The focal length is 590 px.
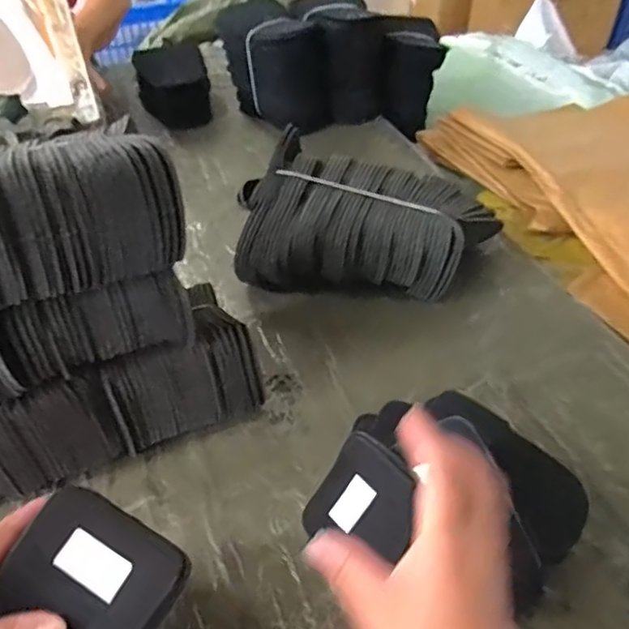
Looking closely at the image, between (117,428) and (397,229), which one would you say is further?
(397,229)

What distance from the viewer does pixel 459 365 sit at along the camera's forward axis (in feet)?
1.881

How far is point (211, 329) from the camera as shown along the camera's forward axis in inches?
19.54

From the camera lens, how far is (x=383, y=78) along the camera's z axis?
3.016 ft

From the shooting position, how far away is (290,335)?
620 mm

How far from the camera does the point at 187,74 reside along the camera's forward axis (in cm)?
90.8

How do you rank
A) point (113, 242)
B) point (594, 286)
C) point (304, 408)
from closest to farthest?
point (113, 242) < point (304, 408) < point (594, 286)

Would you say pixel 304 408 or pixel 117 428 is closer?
pixel 117 428

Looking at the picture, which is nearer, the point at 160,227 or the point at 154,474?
the point at 160,227

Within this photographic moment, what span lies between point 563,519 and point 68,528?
329mm

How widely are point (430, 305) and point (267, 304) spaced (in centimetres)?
17.6

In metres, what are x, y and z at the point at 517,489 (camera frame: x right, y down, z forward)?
(0.151, 0.130, 0.438)

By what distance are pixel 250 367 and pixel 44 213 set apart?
217 mm

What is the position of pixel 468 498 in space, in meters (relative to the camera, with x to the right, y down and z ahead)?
(0.082, 0.097, 0.311)

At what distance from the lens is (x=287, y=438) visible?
531 millimetres

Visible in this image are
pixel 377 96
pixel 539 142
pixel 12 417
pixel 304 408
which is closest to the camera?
pixel 12 417

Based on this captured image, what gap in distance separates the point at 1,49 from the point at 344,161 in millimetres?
482

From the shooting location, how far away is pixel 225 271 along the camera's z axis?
0.703 m

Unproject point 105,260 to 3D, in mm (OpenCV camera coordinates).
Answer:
(-142, -37, 402)

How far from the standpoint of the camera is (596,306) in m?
0.642

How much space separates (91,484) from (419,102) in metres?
0.752

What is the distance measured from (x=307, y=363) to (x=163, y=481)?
0.179 meters

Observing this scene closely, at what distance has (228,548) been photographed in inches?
18.05
